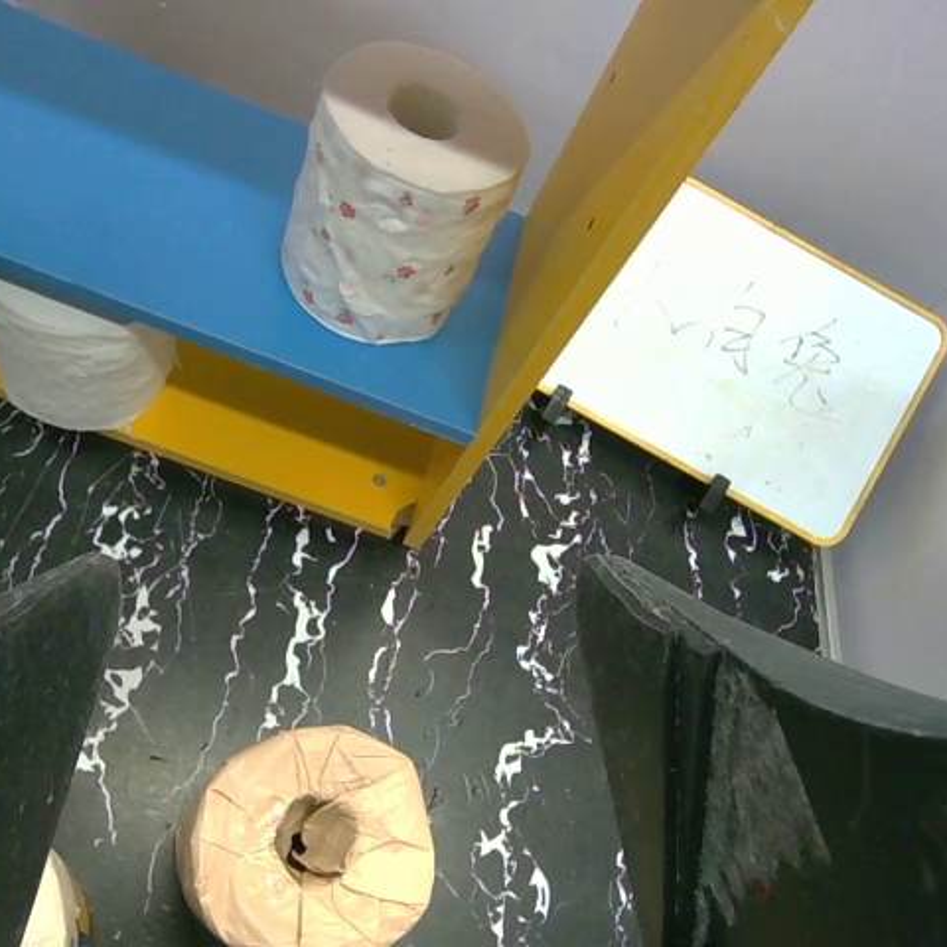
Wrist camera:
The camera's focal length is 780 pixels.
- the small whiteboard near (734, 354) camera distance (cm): 62.5
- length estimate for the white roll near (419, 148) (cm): 15.2
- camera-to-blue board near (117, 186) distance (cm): 44.9
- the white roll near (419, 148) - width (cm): 9.8
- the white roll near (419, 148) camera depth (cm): 35.6
